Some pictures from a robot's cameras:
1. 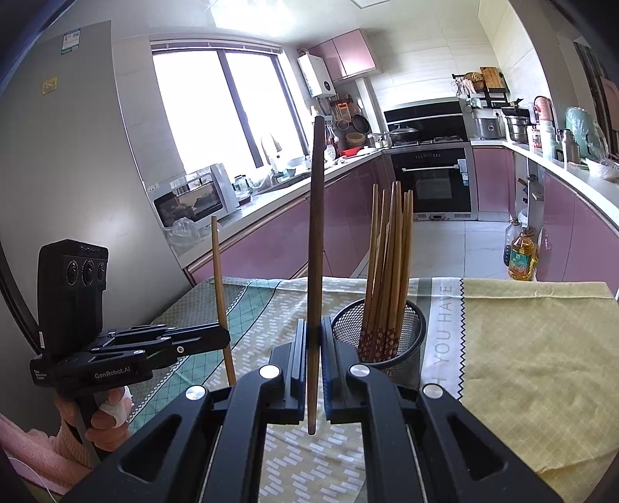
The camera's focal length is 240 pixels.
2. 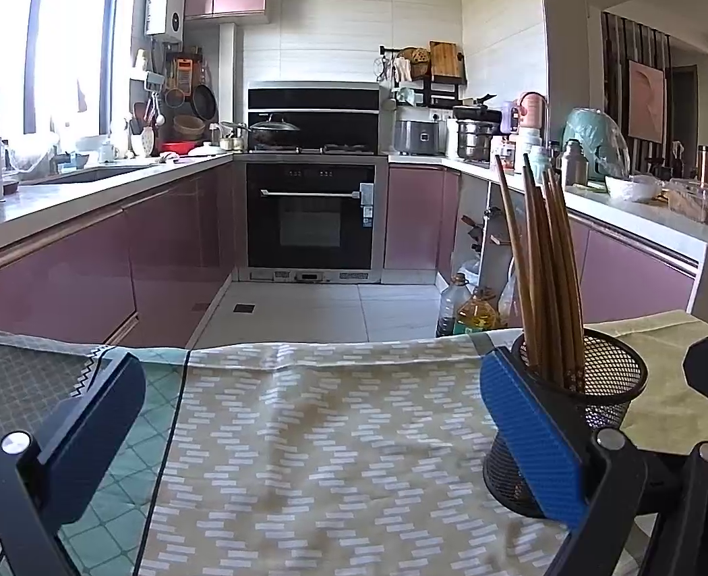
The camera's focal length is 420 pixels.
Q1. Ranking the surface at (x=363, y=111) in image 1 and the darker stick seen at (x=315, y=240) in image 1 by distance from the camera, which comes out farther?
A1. The surface at (x=363, y=111) in image 1 is the more distant one.

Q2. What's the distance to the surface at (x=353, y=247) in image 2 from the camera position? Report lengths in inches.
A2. The depth is 99.6in.

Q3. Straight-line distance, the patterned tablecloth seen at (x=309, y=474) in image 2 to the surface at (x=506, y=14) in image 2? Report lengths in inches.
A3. approx 96.6in

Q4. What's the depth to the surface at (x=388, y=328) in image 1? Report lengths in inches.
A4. Somewhere near 8.3in.

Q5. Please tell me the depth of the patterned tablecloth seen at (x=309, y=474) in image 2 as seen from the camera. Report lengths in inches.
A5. Looks like 10.2in.

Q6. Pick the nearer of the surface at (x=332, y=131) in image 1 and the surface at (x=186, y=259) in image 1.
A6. The surface at (x=186, y=259) in image 1 is closer to the camera.

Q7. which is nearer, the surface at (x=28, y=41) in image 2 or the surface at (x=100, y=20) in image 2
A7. That's the surface at (x=28, y=41) in image 2.

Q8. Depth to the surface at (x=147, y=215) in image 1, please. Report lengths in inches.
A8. The surface at (x=147, y=215) in image 1 sits about 20.5in away.

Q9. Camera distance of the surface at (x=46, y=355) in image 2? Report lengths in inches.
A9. The depth is 12.4in.

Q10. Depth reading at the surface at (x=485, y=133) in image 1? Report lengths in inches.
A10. Roughly 59.5in from the viewpoint.

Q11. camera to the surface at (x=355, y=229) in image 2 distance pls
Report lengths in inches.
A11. The surface at (x=355, y=229) in image 2 sits about 97.9in away.

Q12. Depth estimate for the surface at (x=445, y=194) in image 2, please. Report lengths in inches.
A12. About 93.8in.

